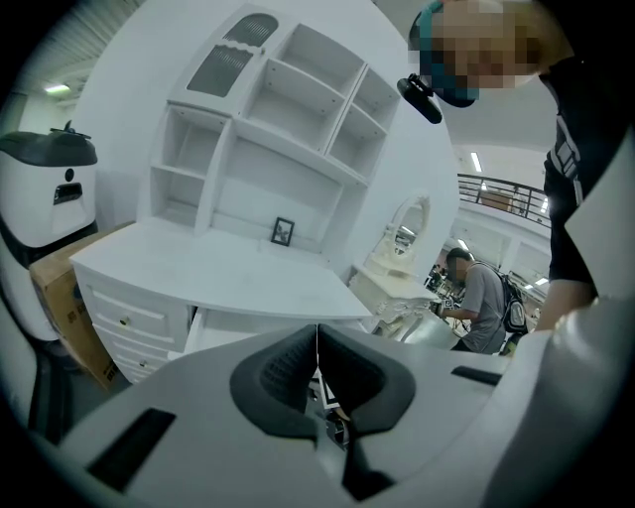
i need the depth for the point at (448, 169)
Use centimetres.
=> 144.1 cm
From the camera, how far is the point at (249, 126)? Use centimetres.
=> 49.1 cm
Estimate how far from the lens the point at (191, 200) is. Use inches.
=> 26.8 in
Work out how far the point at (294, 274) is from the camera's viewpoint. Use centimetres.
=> 65.9 cm
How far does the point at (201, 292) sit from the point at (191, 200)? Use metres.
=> 0.680 m
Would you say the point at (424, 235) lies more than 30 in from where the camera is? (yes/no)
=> yes
